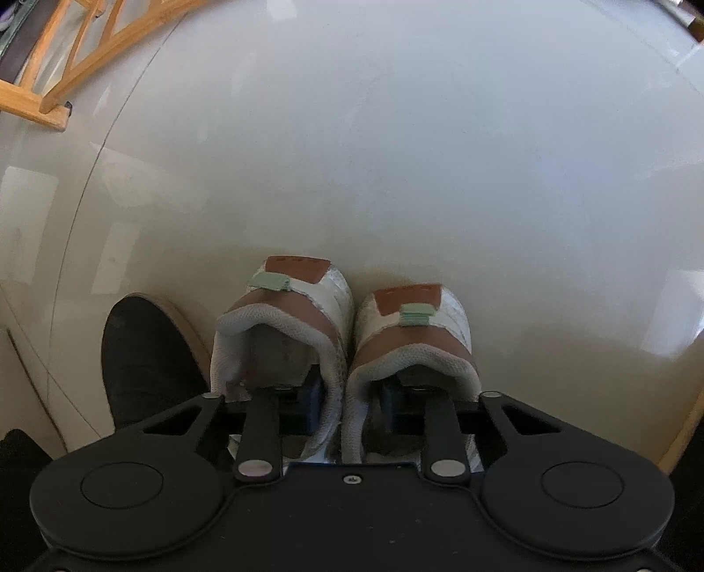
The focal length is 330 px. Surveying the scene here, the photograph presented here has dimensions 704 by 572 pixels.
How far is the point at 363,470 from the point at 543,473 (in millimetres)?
35

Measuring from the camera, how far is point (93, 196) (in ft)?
0.715

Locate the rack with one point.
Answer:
(53, 97)

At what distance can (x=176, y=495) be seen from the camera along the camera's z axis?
43 mm

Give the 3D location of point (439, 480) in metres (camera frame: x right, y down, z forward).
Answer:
(0.016, 0.034, 0.051)

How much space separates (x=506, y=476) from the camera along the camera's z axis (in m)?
0.049

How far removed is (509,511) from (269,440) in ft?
0.162

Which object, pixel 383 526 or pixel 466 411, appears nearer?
pixel 383 526

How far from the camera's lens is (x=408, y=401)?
3.43 inches

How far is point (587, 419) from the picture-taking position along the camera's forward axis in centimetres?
13.4

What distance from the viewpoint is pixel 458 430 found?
6.8 cm

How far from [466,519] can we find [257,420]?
0.167 feet

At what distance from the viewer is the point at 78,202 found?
22.4cm

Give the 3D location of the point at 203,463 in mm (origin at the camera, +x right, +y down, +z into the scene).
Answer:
(-29, 33, 53)

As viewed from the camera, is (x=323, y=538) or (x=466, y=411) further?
(x=466, y=411)

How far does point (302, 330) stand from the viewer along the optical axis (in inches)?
4.02

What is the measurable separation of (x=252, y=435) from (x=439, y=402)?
0.048 m
